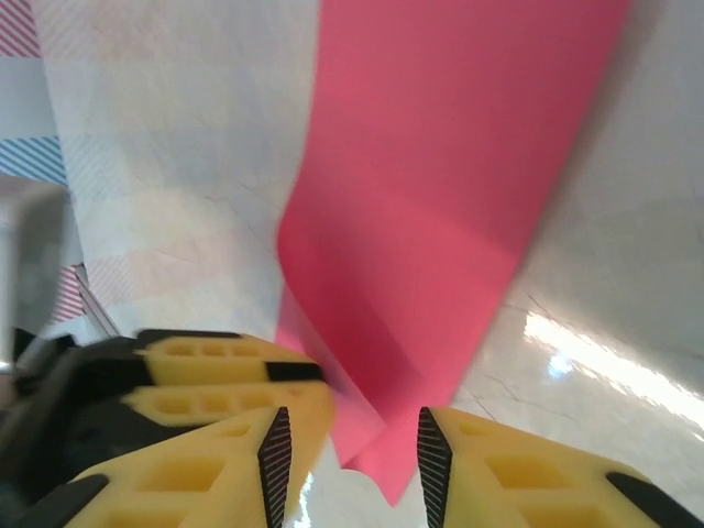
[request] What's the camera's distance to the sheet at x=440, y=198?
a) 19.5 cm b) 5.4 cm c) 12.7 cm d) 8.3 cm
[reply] c) 12.7 cm
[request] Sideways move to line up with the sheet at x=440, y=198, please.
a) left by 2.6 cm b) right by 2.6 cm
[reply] b) right by 2.6 cm
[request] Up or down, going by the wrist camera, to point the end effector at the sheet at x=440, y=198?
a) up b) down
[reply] a) up
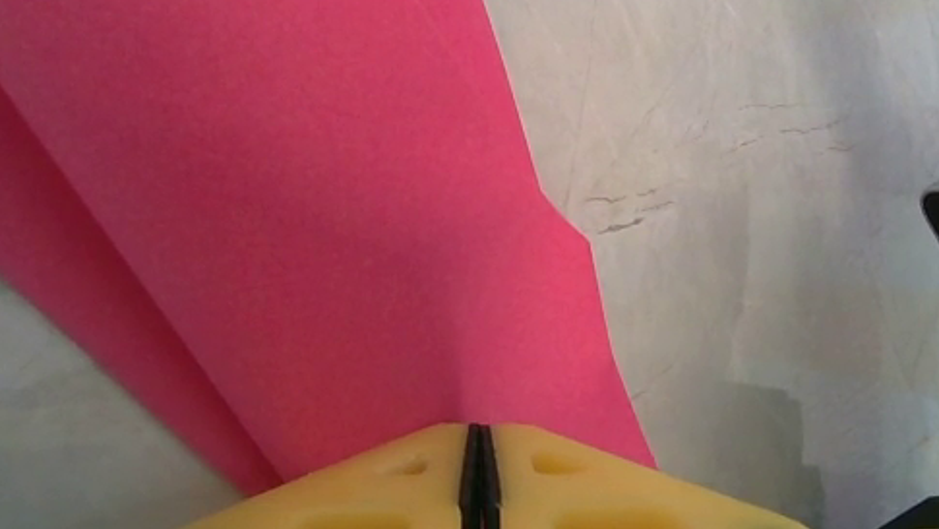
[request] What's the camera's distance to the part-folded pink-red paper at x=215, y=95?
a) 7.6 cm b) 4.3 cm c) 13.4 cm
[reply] a) 7.6 cm
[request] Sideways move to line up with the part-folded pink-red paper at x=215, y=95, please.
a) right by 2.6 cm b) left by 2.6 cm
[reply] b) left by 2.6 cm
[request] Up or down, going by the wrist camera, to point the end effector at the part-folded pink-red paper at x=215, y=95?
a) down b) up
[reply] b) up
